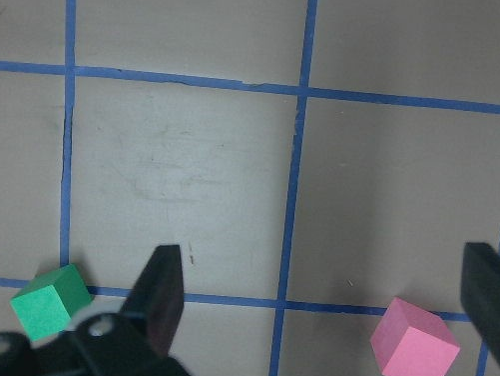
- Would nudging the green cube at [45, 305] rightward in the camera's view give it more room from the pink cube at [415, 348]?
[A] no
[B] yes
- [A] no
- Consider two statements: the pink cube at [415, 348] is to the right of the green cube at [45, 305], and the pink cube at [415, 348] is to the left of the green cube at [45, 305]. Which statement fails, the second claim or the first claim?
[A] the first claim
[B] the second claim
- [B] the second claim
